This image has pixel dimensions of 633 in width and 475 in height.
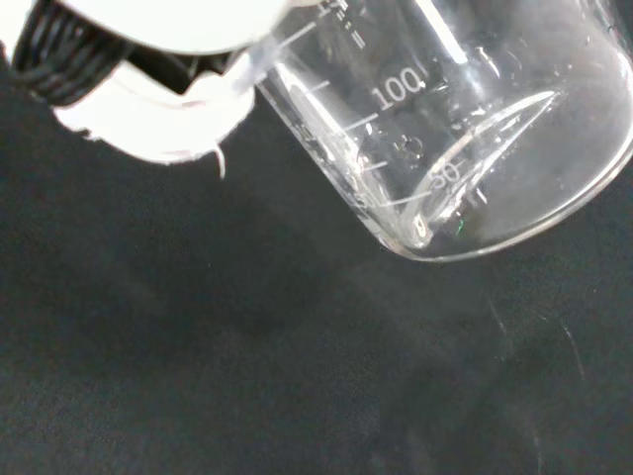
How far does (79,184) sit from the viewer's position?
231 millimetres

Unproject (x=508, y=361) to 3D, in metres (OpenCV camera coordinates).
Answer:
(0.085, 0.055, 0.272)

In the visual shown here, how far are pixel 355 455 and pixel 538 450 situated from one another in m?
0.09

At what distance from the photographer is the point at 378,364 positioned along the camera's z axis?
0.836 feet

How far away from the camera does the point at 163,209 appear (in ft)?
0.78

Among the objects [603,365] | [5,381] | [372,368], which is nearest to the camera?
[5,381]

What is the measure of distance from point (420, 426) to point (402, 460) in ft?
0.05

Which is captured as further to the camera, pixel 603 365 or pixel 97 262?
pixel 603 365

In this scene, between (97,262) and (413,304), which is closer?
(97,262)

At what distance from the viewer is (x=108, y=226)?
0.23m

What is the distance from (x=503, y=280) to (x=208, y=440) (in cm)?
14.6

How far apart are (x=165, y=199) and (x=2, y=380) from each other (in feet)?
0.28

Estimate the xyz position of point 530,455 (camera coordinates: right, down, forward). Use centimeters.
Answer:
(9.3, 9.6, 26.9)

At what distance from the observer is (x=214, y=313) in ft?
0.78

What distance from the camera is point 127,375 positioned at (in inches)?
8.96

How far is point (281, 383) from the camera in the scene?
24.3 cm

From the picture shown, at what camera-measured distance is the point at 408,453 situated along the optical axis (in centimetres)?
25.4
